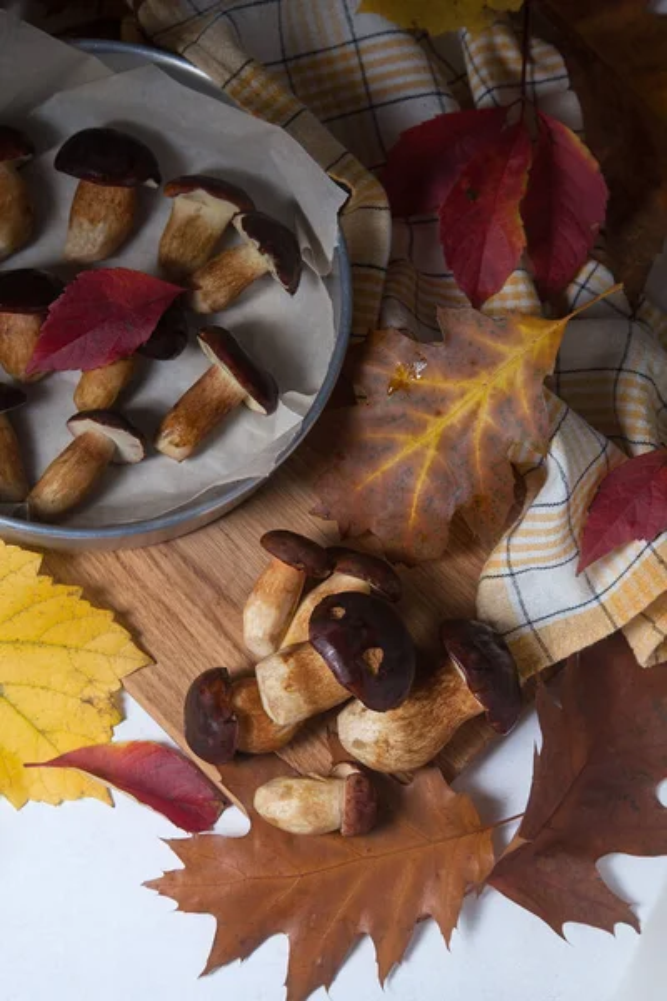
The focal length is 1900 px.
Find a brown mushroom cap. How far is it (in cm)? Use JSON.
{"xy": [486, 669], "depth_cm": 75.2}
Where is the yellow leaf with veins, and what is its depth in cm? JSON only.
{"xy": [439, 431], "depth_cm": 77.9}
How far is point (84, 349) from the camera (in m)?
0.769
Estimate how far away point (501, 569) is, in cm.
79.3
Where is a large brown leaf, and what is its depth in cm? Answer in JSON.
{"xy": [336, 883], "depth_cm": 76.5}
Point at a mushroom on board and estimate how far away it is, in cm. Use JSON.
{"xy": [439, 703], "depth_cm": 76.1}
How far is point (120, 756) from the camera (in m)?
0.782
